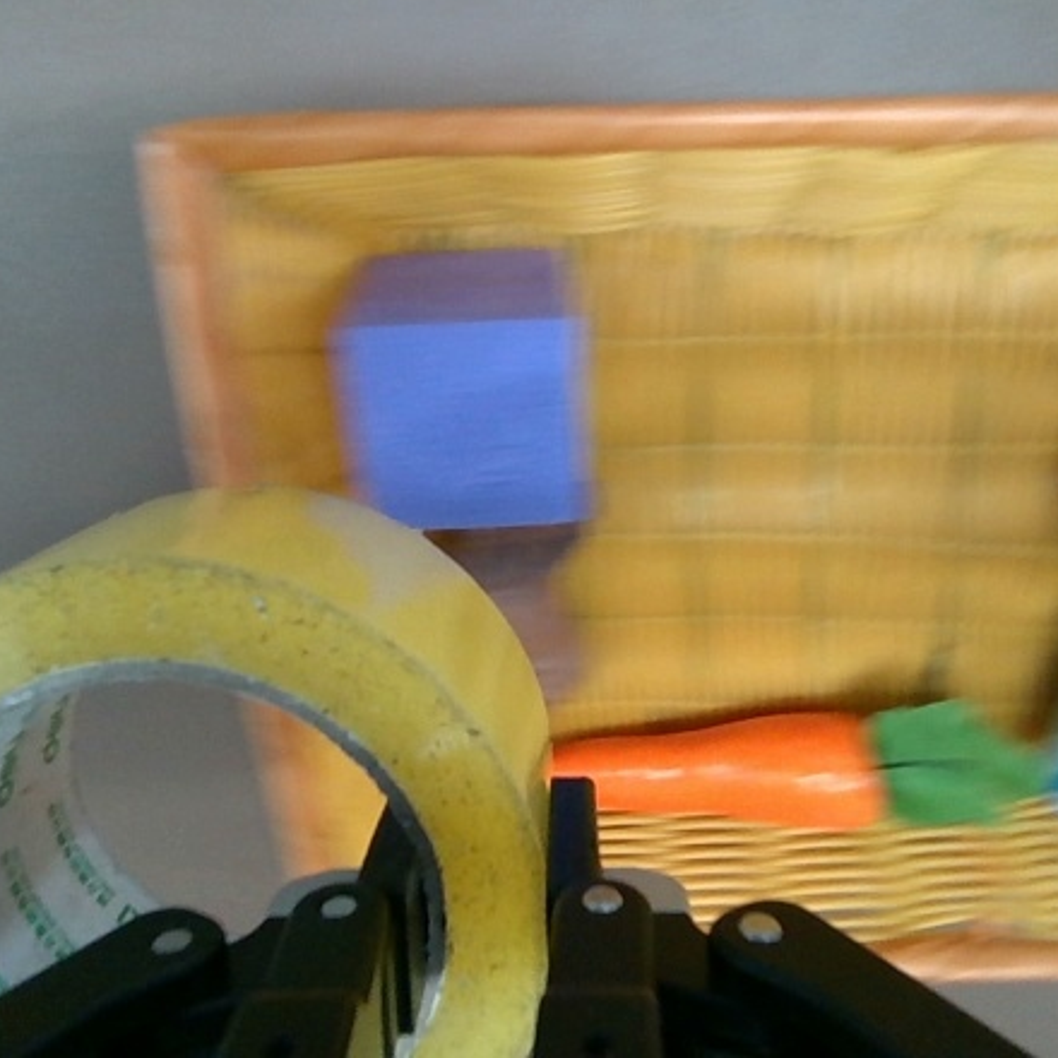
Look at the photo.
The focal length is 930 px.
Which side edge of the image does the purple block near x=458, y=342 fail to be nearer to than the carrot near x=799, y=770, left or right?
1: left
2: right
2: right
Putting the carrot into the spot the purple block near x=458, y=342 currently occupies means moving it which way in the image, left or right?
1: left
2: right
1: left
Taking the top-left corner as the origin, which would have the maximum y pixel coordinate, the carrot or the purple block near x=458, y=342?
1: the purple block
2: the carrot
2: the carrot
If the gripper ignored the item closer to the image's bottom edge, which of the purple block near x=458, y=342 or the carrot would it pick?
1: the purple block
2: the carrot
1: the purple block
